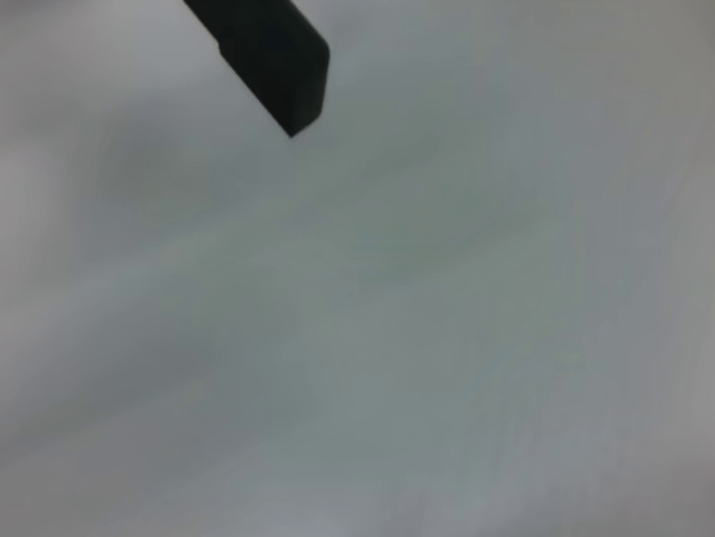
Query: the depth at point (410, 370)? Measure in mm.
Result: 220 millimetres.
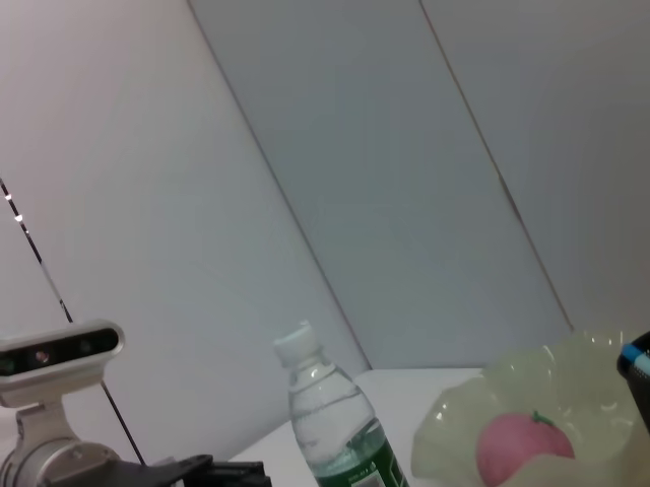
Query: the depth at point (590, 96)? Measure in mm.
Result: 501 millimetres.
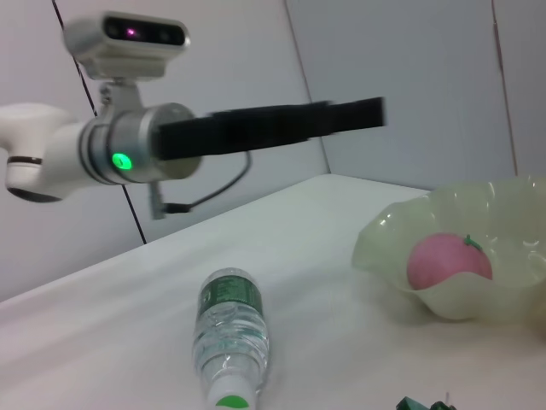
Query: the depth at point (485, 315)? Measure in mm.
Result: 389 millimetres.
